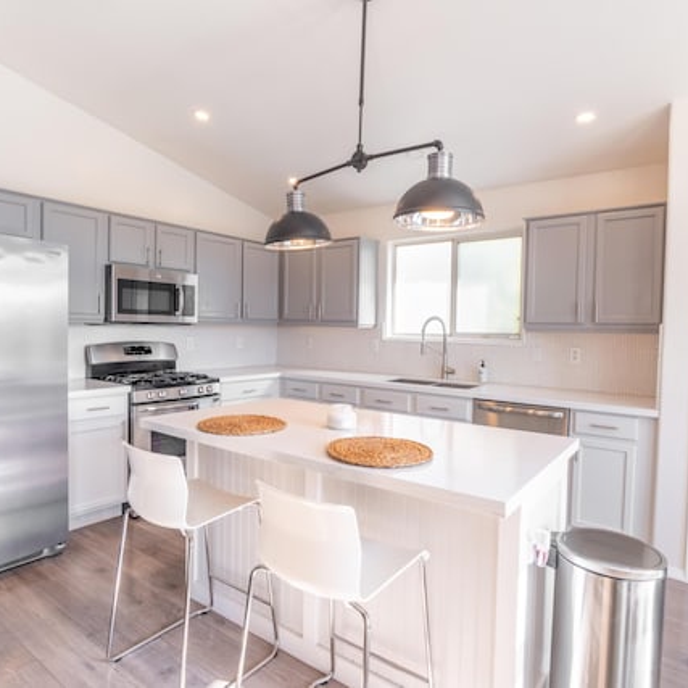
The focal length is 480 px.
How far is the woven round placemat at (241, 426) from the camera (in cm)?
205.4
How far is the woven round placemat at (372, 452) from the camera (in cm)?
165.4
